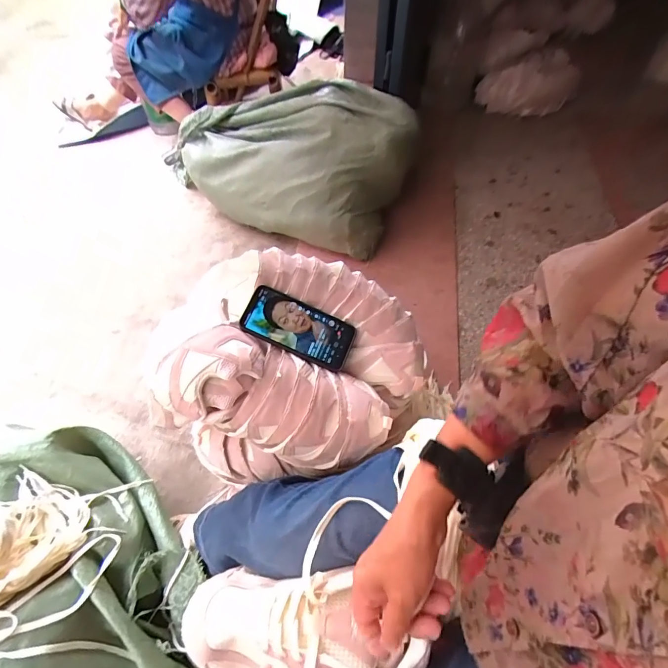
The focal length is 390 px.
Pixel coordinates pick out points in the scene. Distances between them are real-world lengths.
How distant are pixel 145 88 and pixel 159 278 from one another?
834mm

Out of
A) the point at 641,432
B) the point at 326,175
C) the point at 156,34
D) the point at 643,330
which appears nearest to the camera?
the point at 641,432

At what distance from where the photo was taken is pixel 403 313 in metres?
0.685

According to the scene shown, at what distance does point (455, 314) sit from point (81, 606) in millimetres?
1004

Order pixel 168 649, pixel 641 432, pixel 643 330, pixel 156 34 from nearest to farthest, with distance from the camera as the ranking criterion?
1. pixel 641 432
2. pixel 643 330
3. pixel 168 649
4. pixel 156 34

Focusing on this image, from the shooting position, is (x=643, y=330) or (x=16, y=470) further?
(x=16, y=470)

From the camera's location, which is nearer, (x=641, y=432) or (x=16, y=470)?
(x=641, y=432)

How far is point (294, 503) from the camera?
17.41 inches

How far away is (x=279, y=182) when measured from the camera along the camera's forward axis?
3.671 feet

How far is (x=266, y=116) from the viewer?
3.896ft

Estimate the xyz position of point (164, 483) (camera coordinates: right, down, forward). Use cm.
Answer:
(-38.0, 33.5, 86.8)

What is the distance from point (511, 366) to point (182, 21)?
5.083 feet

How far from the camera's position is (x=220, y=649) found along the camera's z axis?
1.226 ft

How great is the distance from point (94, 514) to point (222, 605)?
16.63 inches

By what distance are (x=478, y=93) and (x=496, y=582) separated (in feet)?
6.749

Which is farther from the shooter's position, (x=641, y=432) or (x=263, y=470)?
(x=263, y=470)

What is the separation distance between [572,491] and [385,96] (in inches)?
45.41

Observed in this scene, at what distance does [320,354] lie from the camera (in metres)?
0.579

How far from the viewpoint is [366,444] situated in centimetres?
53.6

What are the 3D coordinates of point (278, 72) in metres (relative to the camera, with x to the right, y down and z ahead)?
(-0.217, -1.021, 1.511)

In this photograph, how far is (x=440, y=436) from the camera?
13.10 inches

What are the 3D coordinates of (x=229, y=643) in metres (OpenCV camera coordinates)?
(-0.100, 0.299, 0.374)

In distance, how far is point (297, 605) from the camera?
0.379 meters
